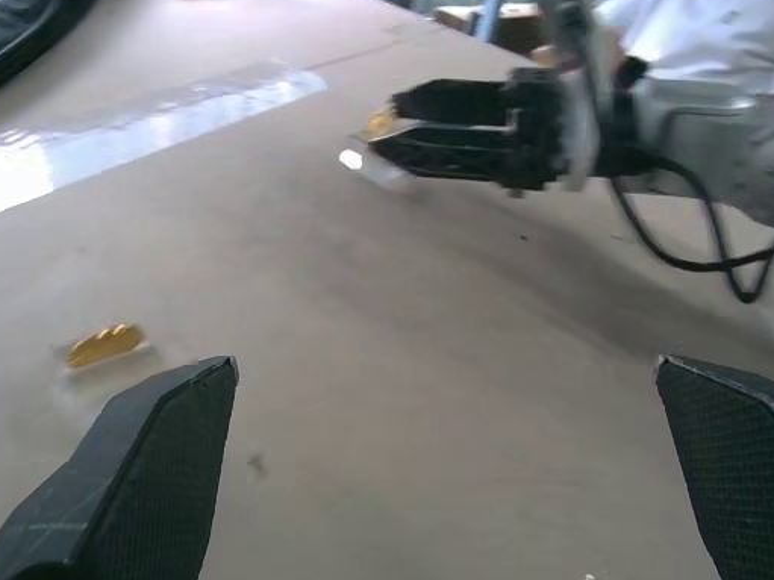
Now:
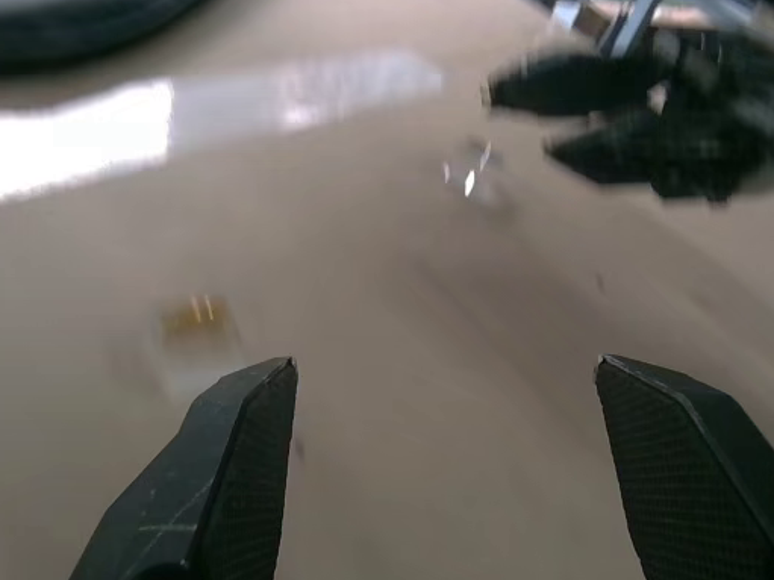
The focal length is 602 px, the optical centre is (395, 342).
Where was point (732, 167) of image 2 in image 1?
moved
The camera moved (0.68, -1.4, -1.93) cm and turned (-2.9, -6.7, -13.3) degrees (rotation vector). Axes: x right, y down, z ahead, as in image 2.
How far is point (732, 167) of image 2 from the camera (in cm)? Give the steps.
In image 1: it moved, so can't triangulate
Depth ≈ 24.9 cm
